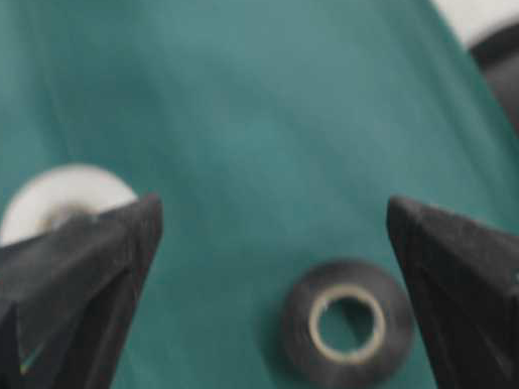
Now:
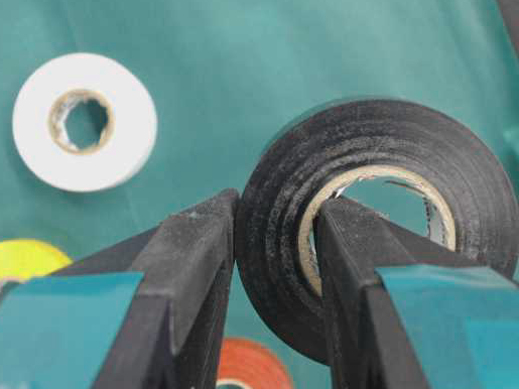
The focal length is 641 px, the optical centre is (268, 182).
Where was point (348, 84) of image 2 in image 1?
[353, 192]
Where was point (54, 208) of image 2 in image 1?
hidden
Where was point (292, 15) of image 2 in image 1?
[293, 126]
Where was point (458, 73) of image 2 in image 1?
[468, 178]
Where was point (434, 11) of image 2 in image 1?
[438, 118]
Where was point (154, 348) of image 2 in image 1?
on the gripper
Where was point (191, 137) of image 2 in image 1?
[189, 252]
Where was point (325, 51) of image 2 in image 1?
[327, 160]
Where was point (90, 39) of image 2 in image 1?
[86, 155]
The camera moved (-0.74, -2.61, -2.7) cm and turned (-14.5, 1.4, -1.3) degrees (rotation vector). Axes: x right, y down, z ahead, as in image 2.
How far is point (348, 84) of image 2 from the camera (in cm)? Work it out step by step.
Match in image 1: (353, 192)
Lens distortion: small
Without the rotation = (353, 192) rotated by (14.5, -1.4, 1.3) degrees = (341, 29)
Parallax in y = 29 - 84 = -55 px
Pixels from centre = 29 - 182 = -153 px
Depth = (focal length * move down - pixels from centre * move ahead) / parallax = (641 * (-2.61) - (-153) * (-2.7)) / (-55) = (-1673.01 - 413.1) / (-55) = -2086.11 / (-55) = 37.9 cm
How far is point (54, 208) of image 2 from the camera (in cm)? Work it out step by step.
Match in image 1: hidden, so can't triangulate
Depth ~ 38.0 cm
